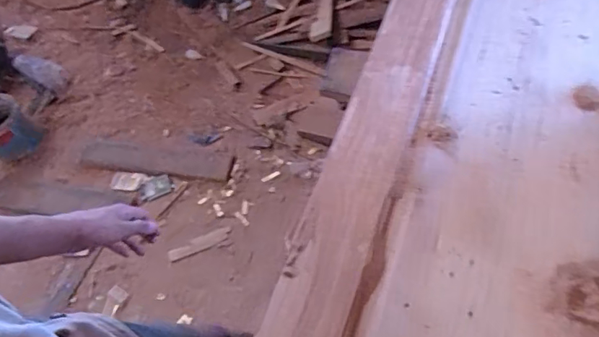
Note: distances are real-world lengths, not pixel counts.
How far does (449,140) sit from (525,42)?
271mm

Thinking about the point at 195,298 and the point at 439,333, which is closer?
the point at 439,333

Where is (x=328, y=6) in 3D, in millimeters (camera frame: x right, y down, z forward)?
(120, -662, 2035)

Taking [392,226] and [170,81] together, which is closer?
[392,226]

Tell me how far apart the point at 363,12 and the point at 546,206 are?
140.8 centimetres

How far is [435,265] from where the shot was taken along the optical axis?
2.146 feet

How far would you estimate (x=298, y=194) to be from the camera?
1.691m

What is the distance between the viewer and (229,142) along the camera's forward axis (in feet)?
6.068

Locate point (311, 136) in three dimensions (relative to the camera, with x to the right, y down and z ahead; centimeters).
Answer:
(4.2, -11.4, 176.4)

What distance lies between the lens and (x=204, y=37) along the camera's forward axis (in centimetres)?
217.5

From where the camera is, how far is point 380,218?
0.691 m

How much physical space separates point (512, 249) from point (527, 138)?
0.627 feet

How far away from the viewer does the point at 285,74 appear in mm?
1970

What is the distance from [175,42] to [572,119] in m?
1.773

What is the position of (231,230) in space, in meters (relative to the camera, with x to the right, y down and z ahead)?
(-0.225, 0.204, 1.640)

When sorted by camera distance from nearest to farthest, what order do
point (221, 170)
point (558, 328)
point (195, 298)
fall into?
1. point (558, 328)
2. point (195, 298)
3. point (221, 170)

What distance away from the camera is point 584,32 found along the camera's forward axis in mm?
865

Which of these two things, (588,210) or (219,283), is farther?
(219,283)

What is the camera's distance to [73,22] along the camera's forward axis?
2.278 m

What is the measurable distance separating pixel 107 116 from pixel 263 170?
0.689 m

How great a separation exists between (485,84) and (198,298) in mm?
1116

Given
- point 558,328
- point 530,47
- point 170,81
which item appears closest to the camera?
point 558,328

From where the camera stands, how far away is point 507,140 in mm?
752
